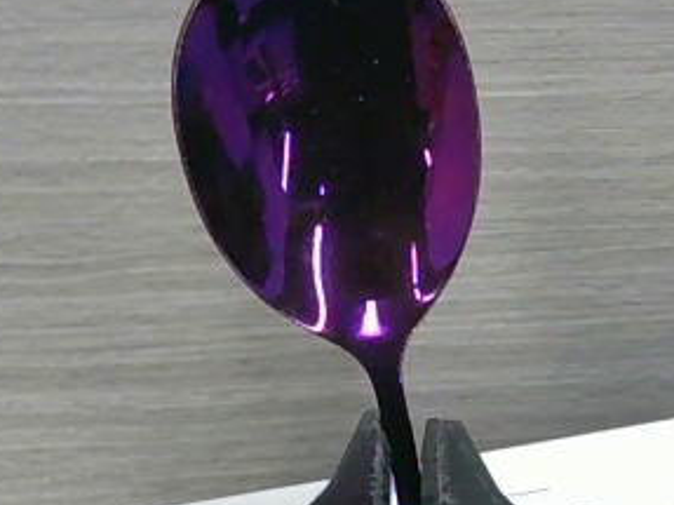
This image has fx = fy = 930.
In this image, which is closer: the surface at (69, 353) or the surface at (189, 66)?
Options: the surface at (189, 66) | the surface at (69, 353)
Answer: the surface at (189, 66)
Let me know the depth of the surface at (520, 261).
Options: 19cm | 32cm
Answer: 32cm
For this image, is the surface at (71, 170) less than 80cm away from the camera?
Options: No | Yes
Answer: Yes
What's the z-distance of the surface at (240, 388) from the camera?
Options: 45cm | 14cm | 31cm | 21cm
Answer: 31cm
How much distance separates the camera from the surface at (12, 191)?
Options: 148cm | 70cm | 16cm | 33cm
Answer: 33cm
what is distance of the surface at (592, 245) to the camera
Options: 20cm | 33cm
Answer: 33cm
